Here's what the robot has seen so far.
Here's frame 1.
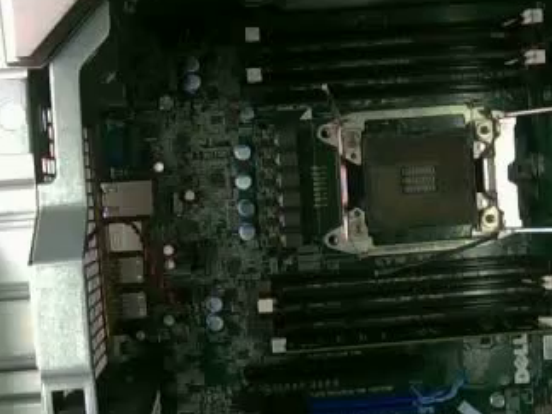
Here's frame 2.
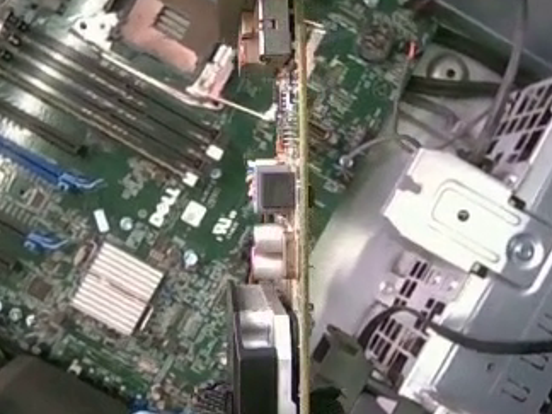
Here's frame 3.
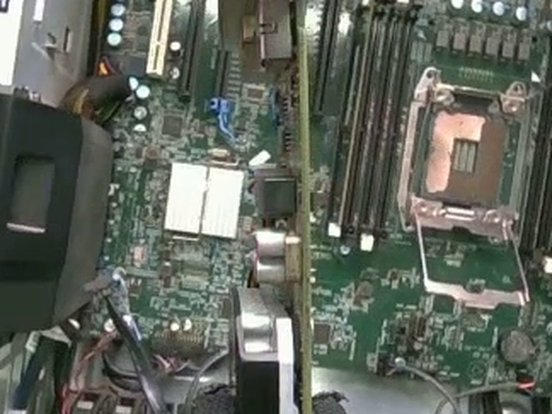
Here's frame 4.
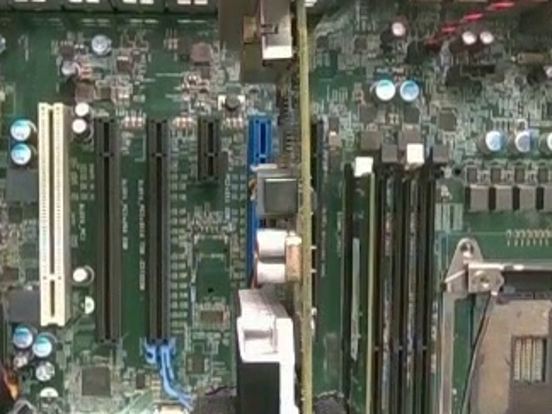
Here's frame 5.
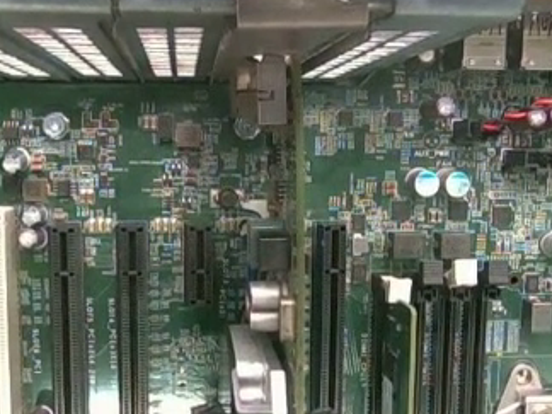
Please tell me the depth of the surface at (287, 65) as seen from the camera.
0.142 m
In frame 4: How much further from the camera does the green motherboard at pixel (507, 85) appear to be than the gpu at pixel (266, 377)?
0.158 m
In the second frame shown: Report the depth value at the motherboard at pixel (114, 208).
0.410 m
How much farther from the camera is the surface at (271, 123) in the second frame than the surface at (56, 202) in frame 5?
0.215 m
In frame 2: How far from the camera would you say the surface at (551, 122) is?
0.358 m
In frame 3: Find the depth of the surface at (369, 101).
0.420 m
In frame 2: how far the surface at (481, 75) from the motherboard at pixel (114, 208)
0.253 m
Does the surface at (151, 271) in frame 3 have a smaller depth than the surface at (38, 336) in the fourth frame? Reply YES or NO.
NO
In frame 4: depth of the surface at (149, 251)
0.271 m
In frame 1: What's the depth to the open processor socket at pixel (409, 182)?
0.359 m
